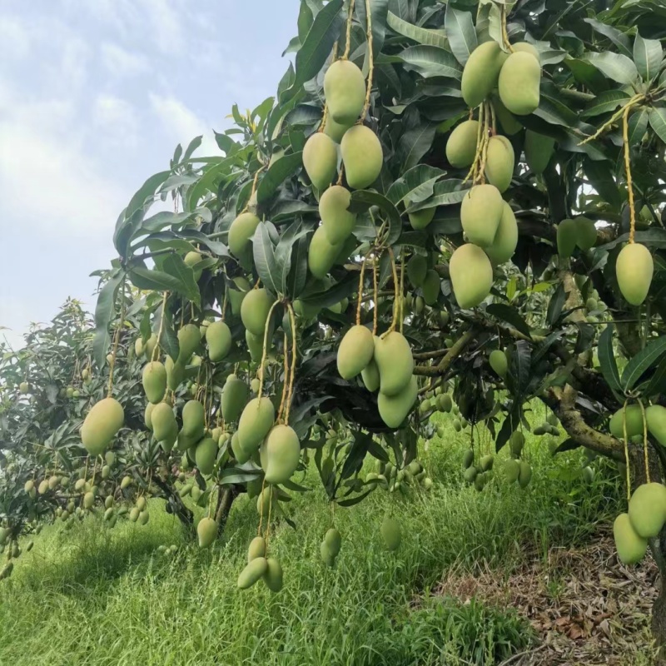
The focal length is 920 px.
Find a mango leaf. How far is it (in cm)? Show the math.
Location: (105, 316)
Edges: (97, 366), (116, 269)
Apparent span = √((116 − 97)² + (366 − 269)²) = 99 px
True span ≈ 18.8 cm
Distance = focal length × true span ÷ apparent span = 920 × 18.8 ÷ 99 = 174.7 cm
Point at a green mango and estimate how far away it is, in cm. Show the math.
Location: (481, 72)
Edges: (468, 106), (494, 41)
Apparent span = √((494 − 468)² + (106 − 41)²) = 70 px
True span ≈ 10.9 cm
Distance = focal length × true span ÷ apparent span = 920 × 10.9 ÷ 70 = 143.3 cm
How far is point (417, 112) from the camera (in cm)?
168.6
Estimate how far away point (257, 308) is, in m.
1.771
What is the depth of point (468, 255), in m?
1.484
